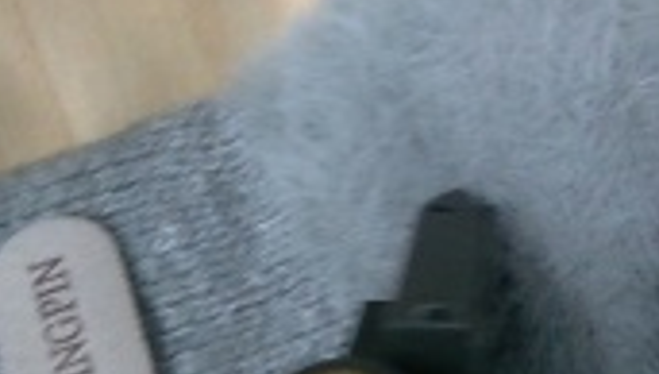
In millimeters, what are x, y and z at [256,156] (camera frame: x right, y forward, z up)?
(-9, 112, 4)

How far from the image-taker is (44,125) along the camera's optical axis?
19.0 centimetres

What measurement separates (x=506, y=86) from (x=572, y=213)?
0.056ft

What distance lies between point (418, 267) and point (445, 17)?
0.121 ft

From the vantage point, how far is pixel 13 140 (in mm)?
192

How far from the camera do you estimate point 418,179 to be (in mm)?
99

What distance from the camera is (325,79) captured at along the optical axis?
4.28 inches

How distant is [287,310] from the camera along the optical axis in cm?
10.4

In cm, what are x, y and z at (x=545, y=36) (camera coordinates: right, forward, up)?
(2.6, 9.6, 1.8)

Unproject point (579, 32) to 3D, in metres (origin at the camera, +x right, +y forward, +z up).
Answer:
(0.029, 0.095, 0.018)

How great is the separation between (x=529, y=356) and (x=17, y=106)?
13.9cm

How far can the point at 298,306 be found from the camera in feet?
0.338

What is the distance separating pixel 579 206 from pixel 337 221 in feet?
0.096

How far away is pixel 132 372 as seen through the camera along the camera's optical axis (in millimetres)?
131

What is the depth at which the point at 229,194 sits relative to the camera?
0.368ft

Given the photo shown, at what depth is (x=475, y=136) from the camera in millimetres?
97

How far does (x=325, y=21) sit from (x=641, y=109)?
0.044m
